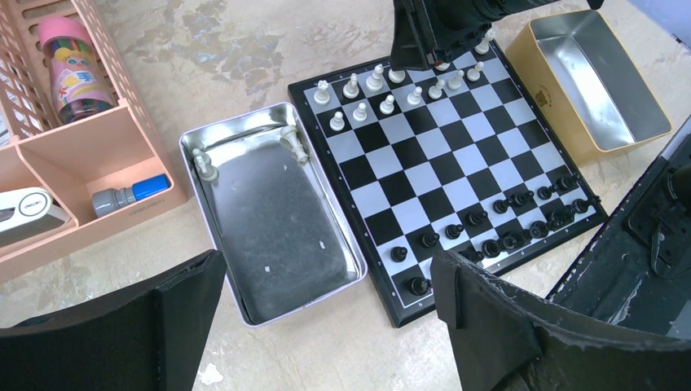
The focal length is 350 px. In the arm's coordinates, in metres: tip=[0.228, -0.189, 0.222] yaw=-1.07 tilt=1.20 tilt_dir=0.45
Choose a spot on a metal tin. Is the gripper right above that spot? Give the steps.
Metal tin: pixel (279, 230)
Going straight down, the gripper lands at: (317, 296)
Offset right in the image ≈ -0.039 m
Offset up in the image ≈ 0.067 m
Image right, in the arm's axes = (cos(yaw), sin(yaw)) = (cos(-1.07), sin(-1.07)) = (0.480, -0.877)
Image up, in the arm's axes = (-sin(yaw), cos(yaw)) = (0.877, 0.480)
Move = offset right * image right + offset up * image up = -0.039 * (0.480, -0.877) + 0.067 * (0.877, 0.480) = (0.040, 0.066) m
Goal = tip + move = (0.228, -0.189) + (0.040, 0.066) = (0.268, -0.123) m
Length of the move = sqrt(0.040^2 + 0.066^2) = 0.077 m
Lined up (within 0.02 m)? 0.077 >= 0.02, so no
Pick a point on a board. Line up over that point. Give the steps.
Board: pixel (423, 163)
Going straight down, the gripper lands at: (317, 296)
Offset right in the image ≈ 0.113 m
Offset up in the image ≈ 0.143 m
Image right, in the arm's axes = (cos(yaw), sin(yaw)) = (cos(-1.07), sin(-1.07)) = (0.480, -0.877)
Image up, in the arm's axes = (-sin(yaw), cos(yaw)) = (0.877, 0.480)
Move = offset right * image right + offset up * image up = 0.113 * (0.480, -0.877) + 0.143 * (0.877, 0.480) = (0.180, -0.030) m
Goal = tip + move = (0.228, -0.189) + (0.180, -0.030) = (0.408, -0.219) m
Length of the move = sqrt(0.180^2 + (-0.030)^2) = 0.182 m
Lined up to begin with (within 0.02 m)? 0.182 >= 0.02, so no
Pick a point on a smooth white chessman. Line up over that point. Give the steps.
Smooth white chessman: pixel (351, 90)
Going straight down, the gripper lands at: (317, 296)
Offset right in the image ≈ 0.031 m
Offset up in the image ≈ 0.219 m
Image right, in the arm's axes = (cos(yaw), sin(yaw)) = (cos(-1.07), sin(-1.07)) = (0.480, -0.877)
Image up, in the arm's axes = (-sin(yaw), cos(yaw)) = (0.877, 0.480)
Move = offset right * image right + offset up * image up = 0.031 * (0.480, -0.877) + 0.219 * (0.877, 0.480) = (0.207, 0.078) m
Goal = tip + move = (0.228, -0.189) + (0.207, 0.078) = (0.435, -0.111) m
Length of the move = sqrt(0.207^2 + 0.078^2) = 0.221 m
Lined up to begin with (within 0.02 m)? 0.221 >= 0.02, so no
